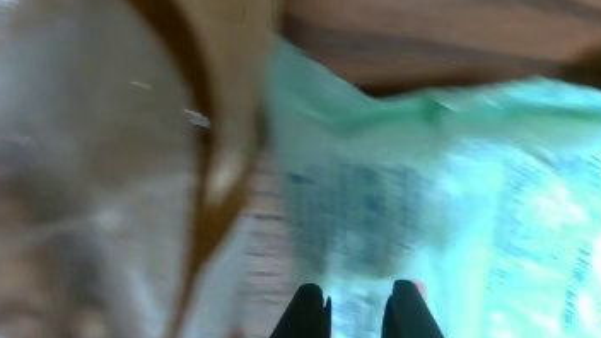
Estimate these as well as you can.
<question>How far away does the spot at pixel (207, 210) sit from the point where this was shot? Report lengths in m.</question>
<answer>Approximately 0.108m</answer>
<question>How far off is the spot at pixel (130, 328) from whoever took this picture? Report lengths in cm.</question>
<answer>Approximately 10.9cm</answer>
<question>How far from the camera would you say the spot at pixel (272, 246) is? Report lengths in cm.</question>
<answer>Approximately 12.8cm</answer>
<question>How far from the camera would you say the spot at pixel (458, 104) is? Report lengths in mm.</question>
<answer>Approximately 102mm</answer>
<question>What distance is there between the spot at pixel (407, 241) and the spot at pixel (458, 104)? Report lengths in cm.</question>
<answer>Approximately 2.8cm</answer>
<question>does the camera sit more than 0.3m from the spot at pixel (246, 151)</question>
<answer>Nope</answer>
